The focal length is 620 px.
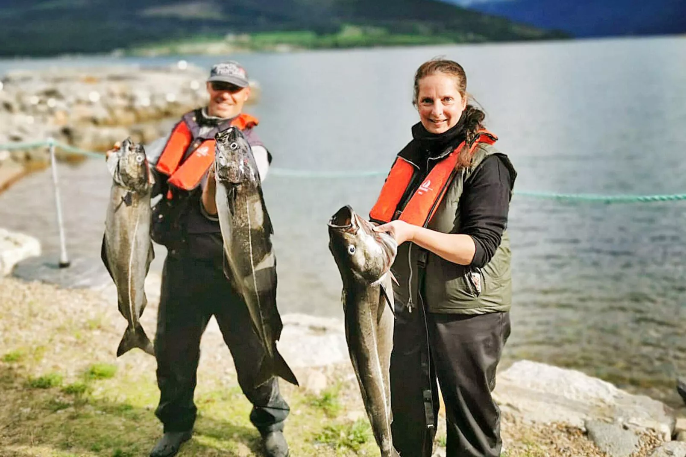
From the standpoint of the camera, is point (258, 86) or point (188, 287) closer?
point (188, 287)

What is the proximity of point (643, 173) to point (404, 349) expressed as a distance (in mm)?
16533

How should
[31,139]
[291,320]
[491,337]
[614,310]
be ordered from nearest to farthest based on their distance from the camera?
[491,337] → [291,320] → [614,310] → [31,139]

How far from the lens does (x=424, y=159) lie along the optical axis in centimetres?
331

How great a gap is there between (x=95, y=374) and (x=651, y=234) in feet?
35.2

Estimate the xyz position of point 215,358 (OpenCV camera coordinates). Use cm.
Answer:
(-127, 130, 618)

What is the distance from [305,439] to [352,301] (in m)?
2.32

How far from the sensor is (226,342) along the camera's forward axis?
4.25m

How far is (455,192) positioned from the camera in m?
3.10

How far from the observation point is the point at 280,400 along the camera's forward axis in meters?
4.42

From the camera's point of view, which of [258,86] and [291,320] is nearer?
[291,320]

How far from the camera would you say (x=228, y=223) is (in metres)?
3.40

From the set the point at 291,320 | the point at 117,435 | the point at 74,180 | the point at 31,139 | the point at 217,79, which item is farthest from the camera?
the point at 31,139

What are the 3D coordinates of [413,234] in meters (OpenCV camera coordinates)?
(0.33, 0.03, 2.90)

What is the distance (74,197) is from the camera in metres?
16.8

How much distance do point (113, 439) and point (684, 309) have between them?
27.0 feet

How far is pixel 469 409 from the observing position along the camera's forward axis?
333cm

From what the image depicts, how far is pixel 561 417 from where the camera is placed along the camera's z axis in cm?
512

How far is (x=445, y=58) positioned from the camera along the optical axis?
3.31 metres

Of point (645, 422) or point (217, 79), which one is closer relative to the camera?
point (217, 79)

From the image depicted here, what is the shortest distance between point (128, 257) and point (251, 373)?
1142mm

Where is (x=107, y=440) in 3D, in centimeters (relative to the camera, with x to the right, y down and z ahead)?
(-179, 161, 471)

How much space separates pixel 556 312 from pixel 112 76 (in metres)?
38.8
